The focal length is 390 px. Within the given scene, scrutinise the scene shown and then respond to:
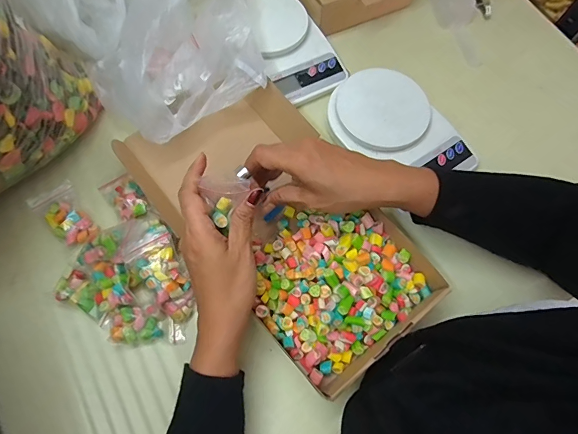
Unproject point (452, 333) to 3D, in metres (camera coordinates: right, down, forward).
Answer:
(0.132, 0.095, 0.325)

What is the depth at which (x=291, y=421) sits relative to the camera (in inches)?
15.02

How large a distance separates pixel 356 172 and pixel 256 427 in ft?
0.859

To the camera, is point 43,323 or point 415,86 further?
point 415,86

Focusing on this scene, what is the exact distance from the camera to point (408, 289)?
413 millimetres

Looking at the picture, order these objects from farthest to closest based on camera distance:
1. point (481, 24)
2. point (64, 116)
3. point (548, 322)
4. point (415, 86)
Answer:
point (481, 24) > point (415, 86) > point (64, 116) > point (548, 322)

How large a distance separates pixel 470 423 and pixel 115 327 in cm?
32.0

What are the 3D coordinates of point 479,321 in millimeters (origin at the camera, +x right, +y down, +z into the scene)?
(150, 83, 318)

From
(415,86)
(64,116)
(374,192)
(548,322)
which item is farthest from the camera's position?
(415,86)

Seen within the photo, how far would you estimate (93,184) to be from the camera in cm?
45.9

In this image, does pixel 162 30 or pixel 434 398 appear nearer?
pixel 434 398

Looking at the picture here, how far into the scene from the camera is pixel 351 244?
0.401m

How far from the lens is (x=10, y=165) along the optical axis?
372 mm

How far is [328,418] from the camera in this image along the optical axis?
0.382m

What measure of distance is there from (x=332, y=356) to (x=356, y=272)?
87 mm

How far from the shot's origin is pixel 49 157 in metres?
0.425

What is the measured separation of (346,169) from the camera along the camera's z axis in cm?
36.4

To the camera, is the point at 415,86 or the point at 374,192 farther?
the point at 415,86

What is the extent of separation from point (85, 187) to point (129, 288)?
0.476ft

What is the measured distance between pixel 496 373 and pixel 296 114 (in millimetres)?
322

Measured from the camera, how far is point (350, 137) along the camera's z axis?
47.3cm

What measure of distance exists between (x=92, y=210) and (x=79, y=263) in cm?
7.3

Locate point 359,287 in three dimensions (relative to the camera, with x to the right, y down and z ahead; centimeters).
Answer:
(6.9, 6.9, 38.9)
